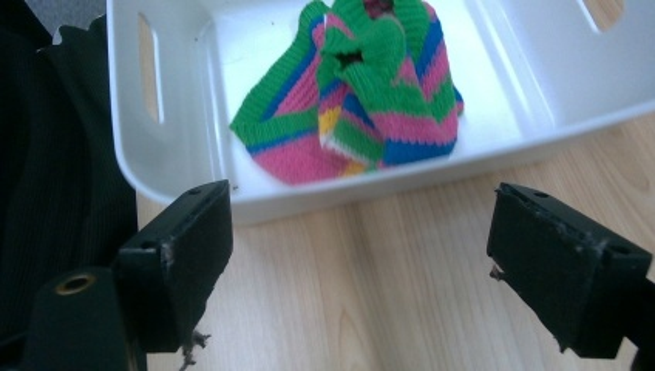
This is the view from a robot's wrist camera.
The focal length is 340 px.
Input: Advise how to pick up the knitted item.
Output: Pinch a raised fold of the soft fabric and lift it gently so that the knit isn't snagged or stretched.
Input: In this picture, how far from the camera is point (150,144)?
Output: 17.9 cm
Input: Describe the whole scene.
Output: A white plastic tub with handle cutouts sits on a light wood-grain surface, with a crumpled, colourful striped knitted item inside it. Two black gripper jaws are spread apart in front of the tub. Dark fabric is visible along the left side.
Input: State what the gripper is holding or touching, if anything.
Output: The gripper's jaws are open and hold nothing.
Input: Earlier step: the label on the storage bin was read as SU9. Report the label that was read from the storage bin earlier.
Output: The storage bin's label was read as SU9.
